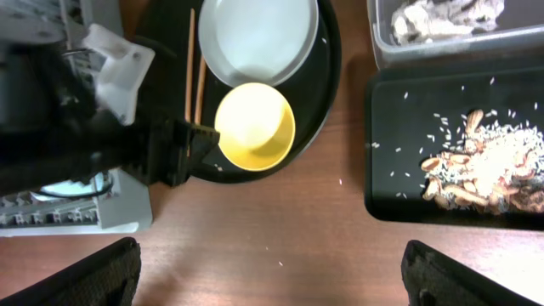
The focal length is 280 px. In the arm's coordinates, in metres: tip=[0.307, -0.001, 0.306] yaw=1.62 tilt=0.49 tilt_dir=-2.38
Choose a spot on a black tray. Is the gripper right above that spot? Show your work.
Black tray: pixel (401, 121)
Where the gripper would land: (344, 164)
Error right in the image ≈ 0.073 m
Error up in the image ≈ 0.060 m
Image right, in the arm's axes = (cos(yaw), sin(yaw)) = (cos(1.62), sin(1.62)) = (-0.049, 0.999)
Image up, in the arm's axes = (-sin(yaw), cos(yaw)) = (-0.999, -0.049)
Move = error right × image right + error up × image up = 0.073 × (-0.049, 0.999) + 0.060 × (-0.999, -0.049) = (-0.064, 0.070) m
Target = tip + move = (0.307, -0.001) + (-0.064, 0.070) = (0.243, 0.069) m
Length of the move = √((-0.064)² + 0.070²) = 0.095 m
Lined up (within 0.02 m)? 0.095 ≥ 0.02, so no
